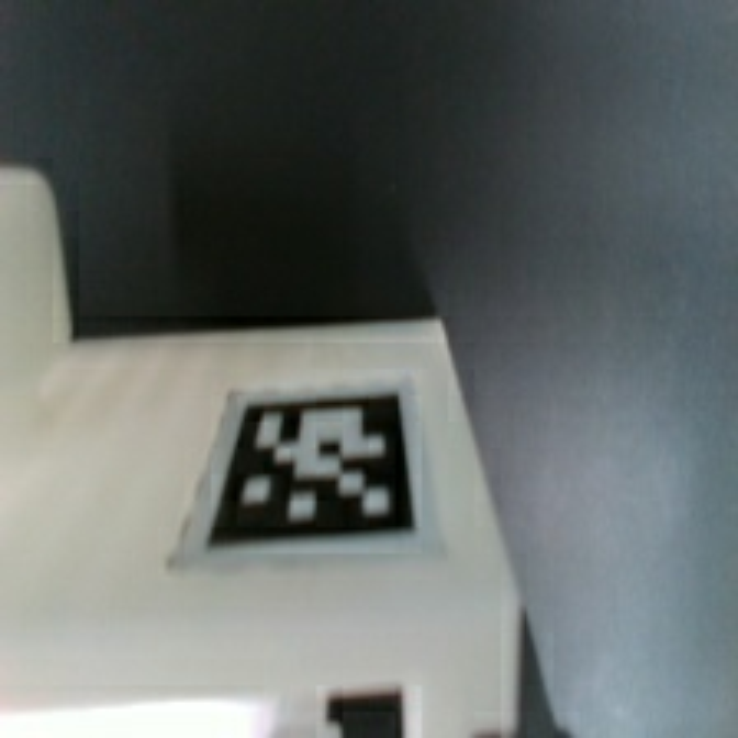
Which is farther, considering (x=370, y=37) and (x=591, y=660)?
(x=591, y=660)

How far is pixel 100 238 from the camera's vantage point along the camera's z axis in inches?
3.16

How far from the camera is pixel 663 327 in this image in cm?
8.3

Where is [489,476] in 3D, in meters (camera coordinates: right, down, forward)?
(0.019, 0.011, 0.088)

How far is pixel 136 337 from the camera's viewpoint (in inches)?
3.31

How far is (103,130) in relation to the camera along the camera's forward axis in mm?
77

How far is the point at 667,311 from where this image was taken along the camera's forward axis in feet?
0.27

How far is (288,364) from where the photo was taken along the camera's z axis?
0.08 metres

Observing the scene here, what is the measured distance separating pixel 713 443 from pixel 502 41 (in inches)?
2.05

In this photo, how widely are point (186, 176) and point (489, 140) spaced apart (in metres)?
0.04

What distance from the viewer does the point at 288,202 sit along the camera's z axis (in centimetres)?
7.9

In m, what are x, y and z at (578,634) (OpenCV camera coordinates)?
(0.037, 0.027, 0.094)

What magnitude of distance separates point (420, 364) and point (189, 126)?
4.0cm

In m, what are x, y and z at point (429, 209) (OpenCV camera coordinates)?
(0.009, -0.013, 0.079)

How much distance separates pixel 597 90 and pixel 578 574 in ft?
0.15

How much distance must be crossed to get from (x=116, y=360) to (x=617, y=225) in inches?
3.12

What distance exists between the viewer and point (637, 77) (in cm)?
7.6

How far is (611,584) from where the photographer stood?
92mm
